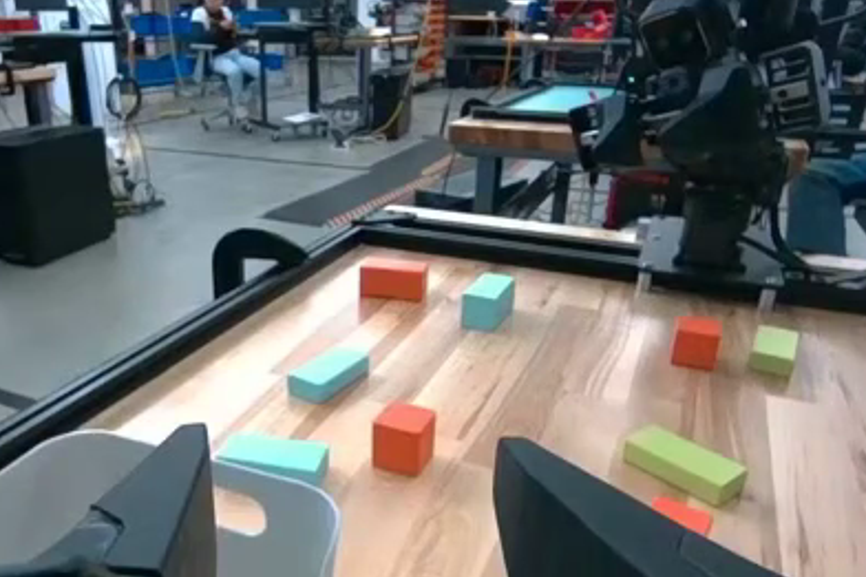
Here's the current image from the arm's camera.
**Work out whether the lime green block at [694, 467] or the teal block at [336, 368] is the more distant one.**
The teal block.

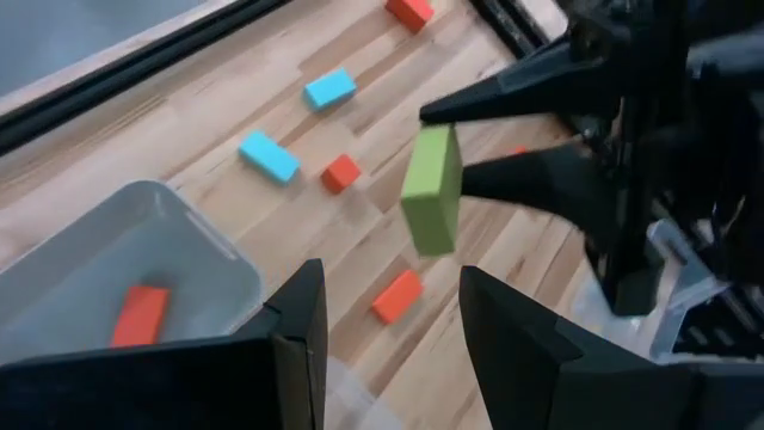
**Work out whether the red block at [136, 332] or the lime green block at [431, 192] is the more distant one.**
The red block.

